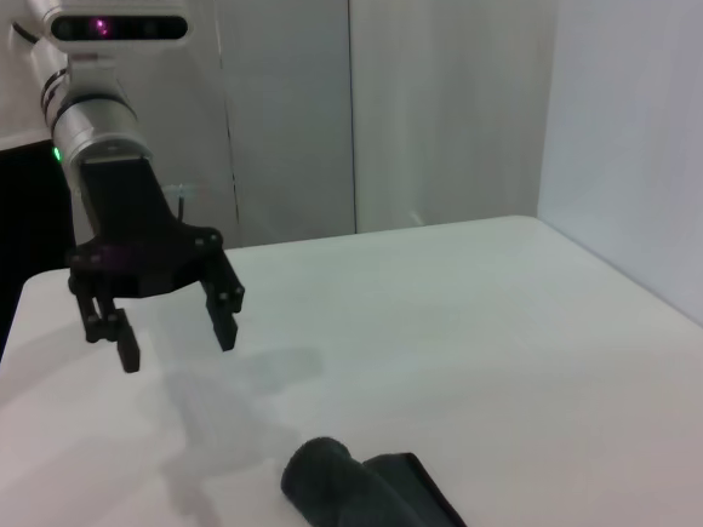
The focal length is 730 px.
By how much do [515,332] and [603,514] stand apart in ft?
0.716

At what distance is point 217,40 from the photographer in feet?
6.049

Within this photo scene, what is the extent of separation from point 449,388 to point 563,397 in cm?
8.5

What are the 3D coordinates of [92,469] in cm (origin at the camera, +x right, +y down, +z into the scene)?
(-17.2, 13.7, 49.0)

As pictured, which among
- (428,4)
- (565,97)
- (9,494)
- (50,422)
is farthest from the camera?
(428,4)

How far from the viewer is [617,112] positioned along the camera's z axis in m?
0.723

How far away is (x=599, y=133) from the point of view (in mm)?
756

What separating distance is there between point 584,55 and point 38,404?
2.003 ft

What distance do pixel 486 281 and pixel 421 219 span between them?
94.3cm

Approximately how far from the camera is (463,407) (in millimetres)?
548

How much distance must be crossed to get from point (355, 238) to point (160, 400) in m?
0.345

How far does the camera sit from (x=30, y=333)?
65.5 centimetres

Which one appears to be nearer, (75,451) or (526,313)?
(75,451)

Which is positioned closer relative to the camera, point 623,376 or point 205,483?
point 205,483

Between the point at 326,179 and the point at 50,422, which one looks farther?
the point at 326,179

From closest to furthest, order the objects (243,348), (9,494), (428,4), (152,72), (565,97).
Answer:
(9,494), (243,348), (565,97), (428,4), (152,72)

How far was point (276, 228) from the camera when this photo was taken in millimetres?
2109

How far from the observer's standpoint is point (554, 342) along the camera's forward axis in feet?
2.075

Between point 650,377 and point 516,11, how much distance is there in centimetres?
76.8

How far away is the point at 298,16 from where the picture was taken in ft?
6.070

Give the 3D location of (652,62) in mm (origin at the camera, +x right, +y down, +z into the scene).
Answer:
(269, -180, 664)

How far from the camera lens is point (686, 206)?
64.5 cm

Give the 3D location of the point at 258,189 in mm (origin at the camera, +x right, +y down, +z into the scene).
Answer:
(-258, -206, 2043)
